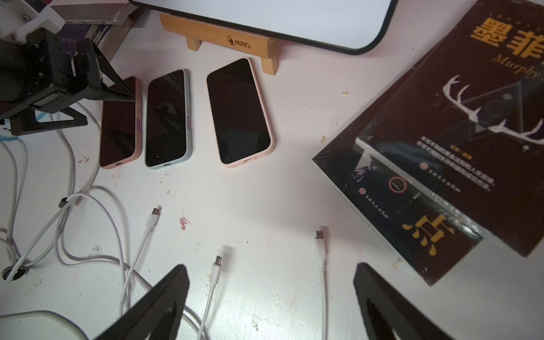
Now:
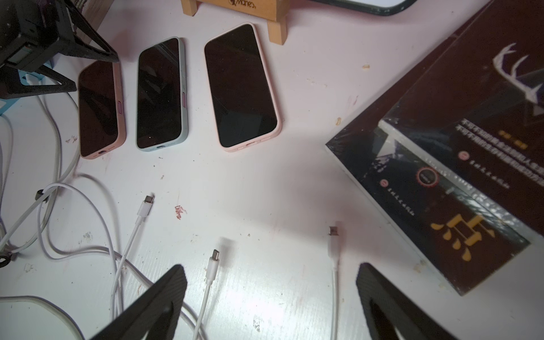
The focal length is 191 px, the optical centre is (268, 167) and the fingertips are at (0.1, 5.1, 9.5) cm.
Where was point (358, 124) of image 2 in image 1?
[339, 142]
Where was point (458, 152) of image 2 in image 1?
[420, 163]
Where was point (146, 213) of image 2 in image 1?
[154, 224]
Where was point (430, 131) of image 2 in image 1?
[397, 146]
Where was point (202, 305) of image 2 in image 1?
[205, 309]
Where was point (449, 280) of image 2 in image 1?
[420, 274]
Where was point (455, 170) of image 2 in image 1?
[418, 178]
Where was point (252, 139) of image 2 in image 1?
[249, 156]
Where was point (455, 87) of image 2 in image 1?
[415, 111]
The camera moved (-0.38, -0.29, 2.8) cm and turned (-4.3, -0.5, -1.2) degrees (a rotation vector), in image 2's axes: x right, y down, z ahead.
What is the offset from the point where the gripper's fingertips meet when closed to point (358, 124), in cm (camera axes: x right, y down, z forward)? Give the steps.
In image 1: (339, 142)
Lens distortion: small
Without the rotation = (339, 142) rotated by (4.3, 0.5, 1.2) degrees = (342, 129)
Disparity in x = 342 − 358 = -16 px
Pixels from centre = 342 − 268 = 74 px
Depth = (focal length × move right − pixels from centre × move ahead) / disparity = (191 × (-0.38) − 74 × 2.8) / (-16) = (-72.58 − 207.2) / (-16) = -279.78 / (-16) = 17.5 cm
Right of the camera ≈ 8.2 cm
Down from the camera ≈ -3.7 cm
From the fingertips = (right, down, depth) − fingertips = (8.2, -3.7, 17.5) − (0.1, 5.1, 9.5) = (8.1, -8.8, 8.0) cm
Between the fingers? no
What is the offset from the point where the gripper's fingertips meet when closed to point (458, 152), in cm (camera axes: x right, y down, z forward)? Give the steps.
In image 1: (420, 163)
Lens distortion: small
Without the rotation = (420, 163) rotated by (4.3, 0.5, 1.2) degrees = (424, 152)
Disparity in x = 424 − 458 = -34 px
Pixels from centre = 424 − 268 = 156 px
Depth = (focal length × move right − pixels from centre × move ahead) / disparity = (191 × (-0.38) − 156 × 2.8) / (-34) = (-72.58 − 436.8) / (-34) = -509.38 / (-34) = 15.0 cm
Right of the camera = (x − centre x) × depth / focal length = (458 − 268) × 15.0 / 191 = 14.9 cm
Down from the camera = (y − centre y) × depth / focal length = (152 − 167) × 15.0 / 191 = -1.2 cm
From the fingertips = (right, down, depth) − fingertips = (14.9, -1.2, 15.0) − (0.1, 5.1, 9.5) = (14.8, -6.3, 5.5) cm
Between the fingers? no
